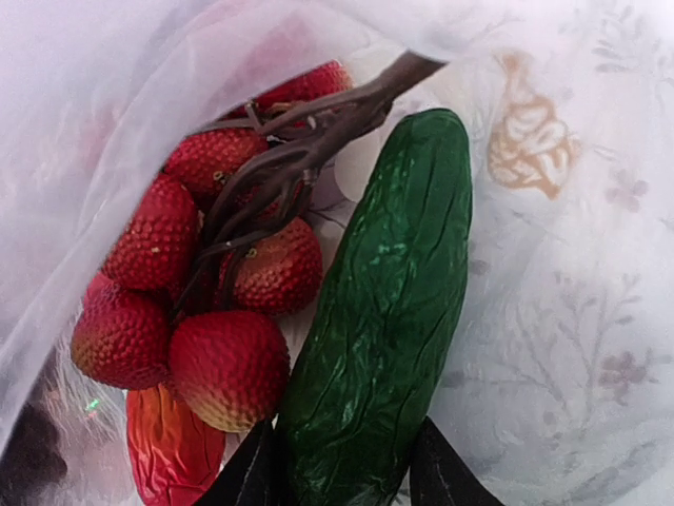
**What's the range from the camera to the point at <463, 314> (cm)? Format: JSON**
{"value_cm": 10.2}

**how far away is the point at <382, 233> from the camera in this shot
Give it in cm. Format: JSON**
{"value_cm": 8.1}

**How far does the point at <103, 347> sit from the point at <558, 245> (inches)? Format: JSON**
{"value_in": 5.5}

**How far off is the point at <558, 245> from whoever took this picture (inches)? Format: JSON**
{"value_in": 3.5}

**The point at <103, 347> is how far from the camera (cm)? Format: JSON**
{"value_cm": 9.3}

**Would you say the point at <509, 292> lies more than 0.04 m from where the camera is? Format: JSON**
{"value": true}

